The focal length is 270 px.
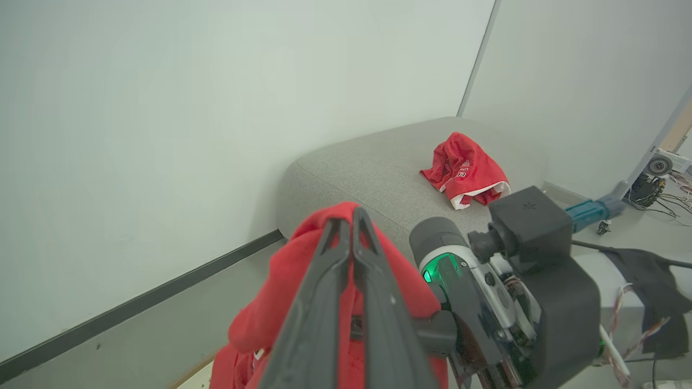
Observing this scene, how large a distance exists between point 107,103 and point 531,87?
146.3 centimetres

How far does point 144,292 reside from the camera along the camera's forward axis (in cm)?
58.5

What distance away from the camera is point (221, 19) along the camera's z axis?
1.488ft

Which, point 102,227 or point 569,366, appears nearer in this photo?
point 569,366

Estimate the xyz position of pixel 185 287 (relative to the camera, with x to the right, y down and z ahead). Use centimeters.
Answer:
(-42.1, 21.0, 66.3)

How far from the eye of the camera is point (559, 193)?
1.334 metres

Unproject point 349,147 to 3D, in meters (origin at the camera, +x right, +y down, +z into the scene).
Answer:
(0.006, -0.172, 0.754)

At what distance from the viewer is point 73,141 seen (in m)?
0.378

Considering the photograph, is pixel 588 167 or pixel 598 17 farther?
pixel 588 167

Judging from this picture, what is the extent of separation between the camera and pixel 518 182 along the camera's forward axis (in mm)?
721

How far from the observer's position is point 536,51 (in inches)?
41.95

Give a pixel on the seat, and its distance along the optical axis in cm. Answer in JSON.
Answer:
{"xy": [367, 168], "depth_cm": 64.0}

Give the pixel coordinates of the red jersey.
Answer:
[281, 302]

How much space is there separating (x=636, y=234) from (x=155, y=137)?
204.8 cm

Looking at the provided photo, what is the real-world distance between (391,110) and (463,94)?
0.686 meters

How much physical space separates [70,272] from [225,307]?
31.5 cm

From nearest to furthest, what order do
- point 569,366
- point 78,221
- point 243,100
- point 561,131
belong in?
1. point 569,366
2. point 78,221
3. point 243,100
4. point 561,131

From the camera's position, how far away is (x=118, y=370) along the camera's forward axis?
0.491m

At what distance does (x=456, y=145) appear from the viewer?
54.1 centimetres
